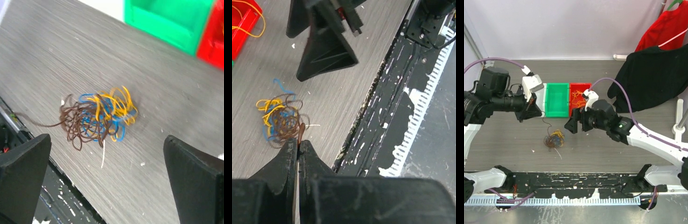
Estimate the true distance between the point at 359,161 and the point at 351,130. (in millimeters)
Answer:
70
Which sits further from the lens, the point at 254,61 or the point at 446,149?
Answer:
point at 446,149
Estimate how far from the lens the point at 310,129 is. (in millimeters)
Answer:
474
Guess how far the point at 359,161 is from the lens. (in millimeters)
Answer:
500
